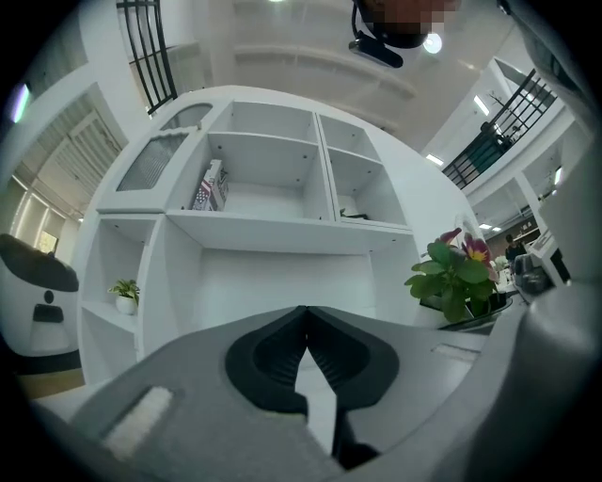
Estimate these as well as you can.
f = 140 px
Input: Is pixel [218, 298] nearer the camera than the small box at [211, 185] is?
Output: No
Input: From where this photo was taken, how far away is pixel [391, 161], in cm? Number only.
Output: 94.8
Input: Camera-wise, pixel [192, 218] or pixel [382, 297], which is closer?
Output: pixel [192, 218]
